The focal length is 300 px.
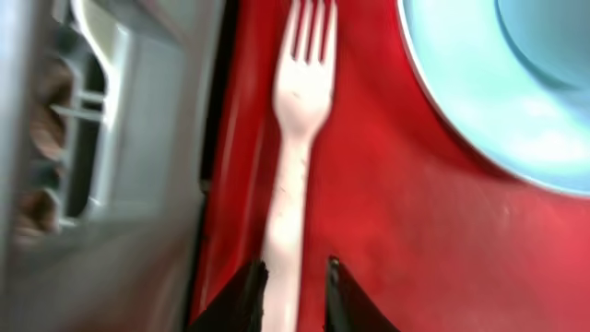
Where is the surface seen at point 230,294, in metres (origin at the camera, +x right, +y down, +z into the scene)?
(-0.015, 0.029, 0.068)

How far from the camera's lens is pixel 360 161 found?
0.471ft

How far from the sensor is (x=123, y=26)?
0.239 feet

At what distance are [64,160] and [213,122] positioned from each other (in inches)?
2.50

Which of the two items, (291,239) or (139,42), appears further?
(291,239)

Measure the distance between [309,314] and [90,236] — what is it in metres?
0.11

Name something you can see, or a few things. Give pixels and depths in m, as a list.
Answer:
- white plastic fork (300,102): 0.135 m

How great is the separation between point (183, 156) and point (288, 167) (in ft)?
0.16

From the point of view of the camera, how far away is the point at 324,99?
0.447 feet

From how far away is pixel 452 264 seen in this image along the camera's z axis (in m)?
0.15

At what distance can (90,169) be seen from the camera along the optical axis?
0.411 feet

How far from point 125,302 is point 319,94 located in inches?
4.22

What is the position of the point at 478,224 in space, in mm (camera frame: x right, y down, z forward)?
(92, 29, 148)

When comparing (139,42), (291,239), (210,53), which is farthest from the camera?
(291,239)

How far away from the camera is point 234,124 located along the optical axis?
0.13 m

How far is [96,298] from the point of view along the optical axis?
79 millimetres

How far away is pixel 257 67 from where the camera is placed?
0.13 metres

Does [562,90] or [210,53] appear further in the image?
[562,90]
